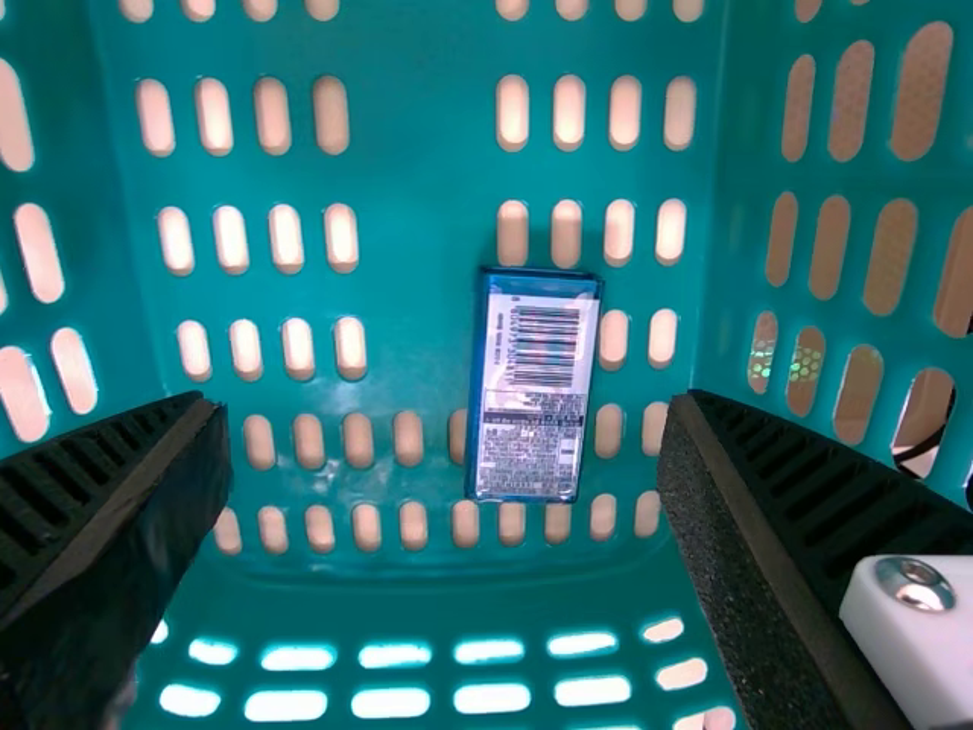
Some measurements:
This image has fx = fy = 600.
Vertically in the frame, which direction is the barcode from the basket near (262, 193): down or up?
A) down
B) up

A) down

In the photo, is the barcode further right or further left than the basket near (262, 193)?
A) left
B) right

B) right

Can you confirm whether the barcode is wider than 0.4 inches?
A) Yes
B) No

A) Yes

